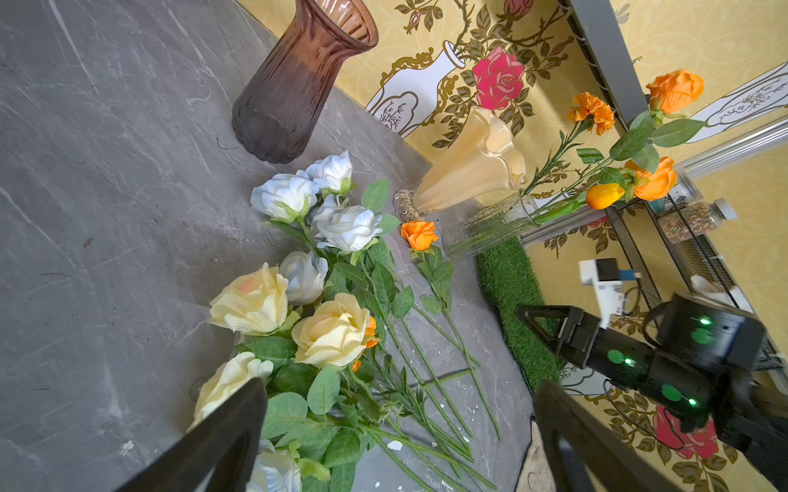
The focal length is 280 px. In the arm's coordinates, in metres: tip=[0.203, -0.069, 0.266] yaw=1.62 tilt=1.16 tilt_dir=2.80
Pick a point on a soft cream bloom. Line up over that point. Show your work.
Soft cream bloom: at (250, 306)
Where the gripper would land: (216, 407)
Offset right in the picture ≈ -0.013 m (measured parallel to the ground, though from here the point appears right of the landing spot)
Offset up in the picture ≈ 0.071 m
Picture right, in the arm's axes = (cos(yaw), sin(yaw)) = (cos(1.62), sin(1.62)) = (-0.049, 0.999)
Picture up, in the arm's axes = (-sin(yaw), cos(yaw)) = (-0.999, -0.049)
Move = offset right × picture right + offset up × picture up = -0.013 × (-0.049, 0.999) + 0.071 × (-0.999, -0.049) = (-0.070, -0.016) m
Target = tip + move = (0.203, -0.069) + (-0.070, -0.016) = (0.133, -0.085) m
Length of the move = √((-0.070)² + (-0.016)²) = 0.072 m
Lined up to begin with (within 0.02 m)? 0.072 ≥ 0.02, so no
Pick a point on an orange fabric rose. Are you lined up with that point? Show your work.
Orange fabric rose: at (420, 234)
Where the gripper would land: (216, 407)
Offset right in the picture ≈ 0.264 m
Offset up in the picture ≈ 0.276 m
Picture right, in the arm's axes = (cos(yaw), sin(yaw)) = (cos(1.62), sin(1.62)) = (-0.049, 0.999)
Picture up, in the arm's axes = (-sin(yaw), cos(yaw)) = (-0.999, -0.049)
Move = offset right × picture right + offset up × picture up = 0.264 × (-0.049, 0.999) + 0.276 × (-0.999, -0.049) = (-0.289, 0.250) m
Target = tip + move = (0.203, -0.069) + (-0.289, 0.250) = (-0.086, 0.181) m
Length of the move = √((-0.289)² + 0.250²) = 0.382 m
Lined up (within 0.02 m)? 0.382 ≥ 0.02, so no
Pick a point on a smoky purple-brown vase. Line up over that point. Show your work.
Smoky purple-brown vase: at (332, 31)
Where the gripper would land: (216, 407)
Offset right in the picture ≈ -0.031 m (measured parallel to the ground, though from here the point appears right of the landing spot)
Offset up in the picture ≈ 0.293 m
Picture right, in the arm's axes = (cos(yaw), sin(yaw)) = (cos(1.62), sin(1.62)) = (-0.049, 0.999)
Picture up, in the arm's axes = (-sin(yaw), cos(yaw)) = (-0.999, -0.049)
Move = offset right × picture right + offset up × picture up = -0.031 × (-0.049, 0.999) + 0.293 × (-0.999, -0.049) = (-0.291, -0.045) m
Target = tip + move = (0.203, -0.069) + (-0.291, -0.045) = (-0.088, -0.114) m
Length of the move = √((-0.291)² + (-0.045)²) = 0.294 m
Lined up to begin with (within 0.02 m)? 0.294 ≥ 0.02, so no
